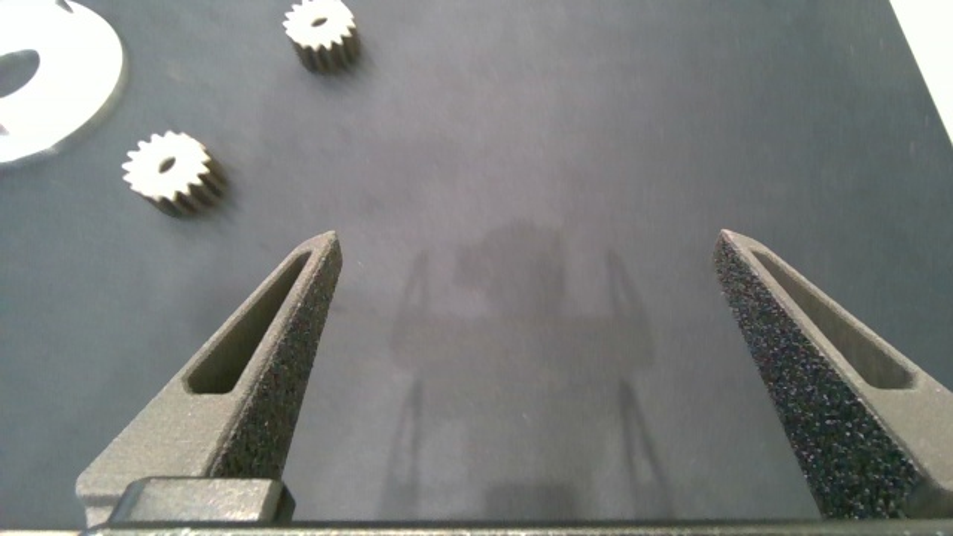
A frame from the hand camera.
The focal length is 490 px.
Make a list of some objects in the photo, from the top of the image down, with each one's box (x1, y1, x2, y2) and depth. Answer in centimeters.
small metal gear: [284, 0, 360, 73], 30.2 cm
white metal ring: [0, 0, 124, 164], 32.1 cm
small metal gear: [122, 131, 225, 216], 26.5 cm

